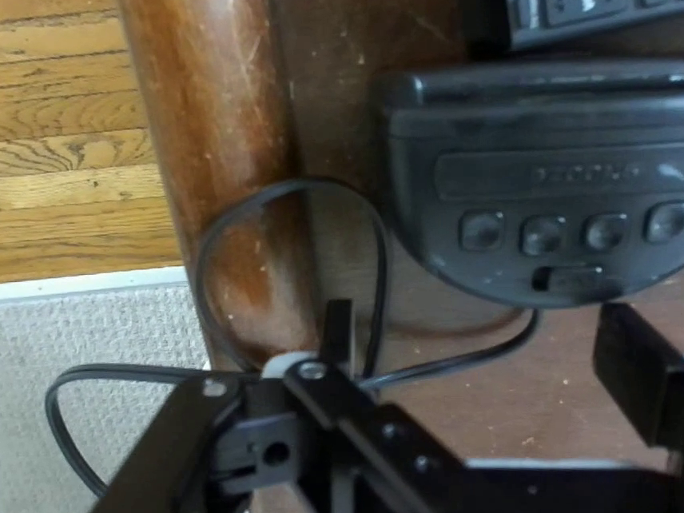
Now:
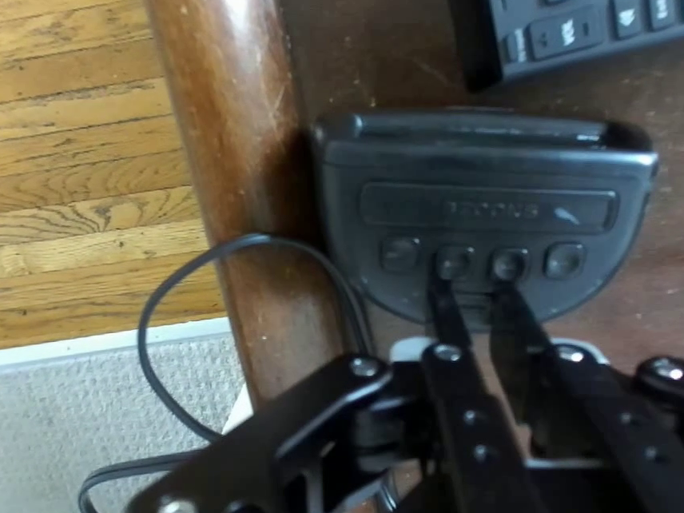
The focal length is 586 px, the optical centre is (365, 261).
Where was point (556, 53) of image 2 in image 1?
[573, 19]
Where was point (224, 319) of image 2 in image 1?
hidden
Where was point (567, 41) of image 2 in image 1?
[587, 6]
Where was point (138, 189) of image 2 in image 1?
[114, 127]
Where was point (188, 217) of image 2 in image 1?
hidden
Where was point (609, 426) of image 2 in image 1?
on the gripper
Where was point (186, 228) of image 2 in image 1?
hidden
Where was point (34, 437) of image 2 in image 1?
[6, 376]
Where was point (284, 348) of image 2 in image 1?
[252, 328]
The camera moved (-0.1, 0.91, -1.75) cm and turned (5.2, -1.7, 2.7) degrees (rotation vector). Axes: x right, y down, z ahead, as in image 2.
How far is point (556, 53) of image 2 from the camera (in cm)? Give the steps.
Match in image 1: (573, 19)
Lens distortion: small
With the camera's turn undone = (573, 19) rotated by (-5.2, 1.7, -2.7) degrees = (575, 67)
Parallax in x = 575 - 556 = 19 px
Pixels from centre = 575 - 365 = 210 px
Depth = (focal length · move right - pixels from centre · move ahead) / parallax = (586 · (-0.1) - 210 · (-1.75)) / 19 = (-58.6 - (-367.5)) / 19 = 308.9 / 19 = 16.3 cm
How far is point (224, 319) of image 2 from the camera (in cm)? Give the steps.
Match in image 1: hidden, so can't triangulate
Depth by eye ≈ 94.0 cm
